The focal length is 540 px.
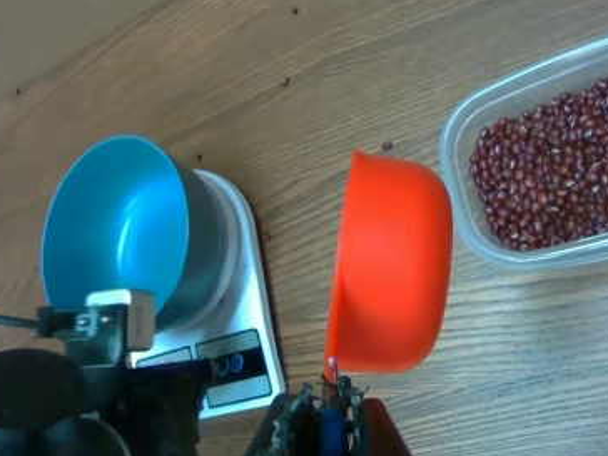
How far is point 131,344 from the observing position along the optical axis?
364 mm

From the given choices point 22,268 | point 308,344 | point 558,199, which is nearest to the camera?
point 558,199

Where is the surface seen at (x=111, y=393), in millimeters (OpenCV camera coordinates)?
(-123, 106, 357)

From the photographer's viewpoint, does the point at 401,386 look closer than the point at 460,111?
No

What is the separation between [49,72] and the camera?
2.285ft

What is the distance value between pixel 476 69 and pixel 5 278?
0.584 metres

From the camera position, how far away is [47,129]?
0.678m

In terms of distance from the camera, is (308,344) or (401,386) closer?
(401,386)

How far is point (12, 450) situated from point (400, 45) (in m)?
0.377

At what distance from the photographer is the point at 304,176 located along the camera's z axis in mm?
471

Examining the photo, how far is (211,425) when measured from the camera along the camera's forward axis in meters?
0.482

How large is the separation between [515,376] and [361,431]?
0.317 metres

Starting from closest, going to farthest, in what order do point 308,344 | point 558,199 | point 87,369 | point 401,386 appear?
1. point 558,199
2. point 87,369
3. point 401,386
4. point 308,344

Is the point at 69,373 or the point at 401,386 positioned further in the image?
the point at 401,386

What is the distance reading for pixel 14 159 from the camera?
70.5cm

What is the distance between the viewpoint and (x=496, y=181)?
341mm

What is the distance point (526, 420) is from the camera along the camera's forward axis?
1.140 feet

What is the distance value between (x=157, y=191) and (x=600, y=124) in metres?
0.357

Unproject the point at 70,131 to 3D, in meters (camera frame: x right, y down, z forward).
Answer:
(-0.270, -0.113, 0.654)

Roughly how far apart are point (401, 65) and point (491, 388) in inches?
10.17

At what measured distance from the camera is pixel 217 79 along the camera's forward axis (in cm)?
54.4

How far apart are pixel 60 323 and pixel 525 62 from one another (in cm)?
36.9

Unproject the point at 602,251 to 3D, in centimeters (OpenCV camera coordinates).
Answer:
(16.4, 1.3, 28.6)
